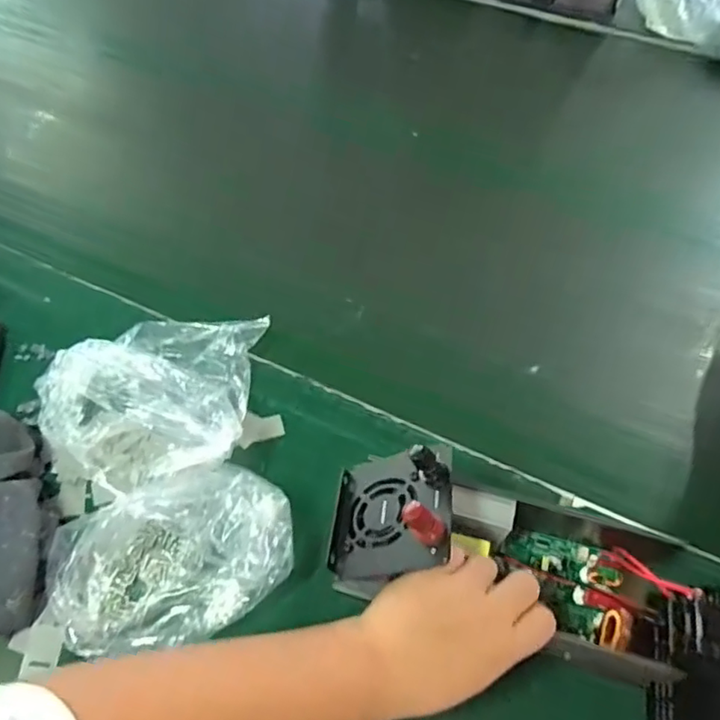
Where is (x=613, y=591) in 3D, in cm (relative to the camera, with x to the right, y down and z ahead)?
(19.6, 18.3, 45.3)

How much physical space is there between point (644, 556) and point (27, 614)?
1.578 ft

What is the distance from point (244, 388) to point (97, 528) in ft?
0.60

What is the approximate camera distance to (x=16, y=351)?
601 mm

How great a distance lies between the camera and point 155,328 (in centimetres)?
56.9

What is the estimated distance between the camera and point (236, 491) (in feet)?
1.50

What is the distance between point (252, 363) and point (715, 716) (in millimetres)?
486

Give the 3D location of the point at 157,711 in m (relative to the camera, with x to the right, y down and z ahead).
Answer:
(-0.115, 0.201, 0.307)

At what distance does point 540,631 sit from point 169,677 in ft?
0.76

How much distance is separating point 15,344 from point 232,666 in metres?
0.45

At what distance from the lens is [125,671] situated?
0.32 metres

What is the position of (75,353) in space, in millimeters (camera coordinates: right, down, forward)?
(-253, -2, 511)

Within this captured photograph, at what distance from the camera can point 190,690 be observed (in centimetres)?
32.0

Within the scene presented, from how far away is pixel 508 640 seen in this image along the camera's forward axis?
0.36 meters

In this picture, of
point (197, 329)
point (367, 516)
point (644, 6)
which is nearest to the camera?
point (367, 516)

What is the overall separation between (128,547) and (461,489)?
0.28 meters

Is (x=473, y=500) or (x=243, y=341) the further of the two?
(x=243, y=341)

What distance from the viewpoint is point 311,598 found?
467mm

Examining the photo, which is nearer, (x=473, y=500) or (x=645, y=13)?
(x=473, y=500)

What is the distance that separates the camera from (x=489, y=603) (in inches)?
14.58

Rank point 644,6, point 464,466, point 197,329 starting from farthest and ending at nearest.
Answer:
point 644,6
point 197,329
point 464,466

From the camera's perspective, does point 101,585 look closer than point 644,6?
Yes

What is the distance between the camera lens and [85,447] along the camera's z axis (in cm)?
50.5
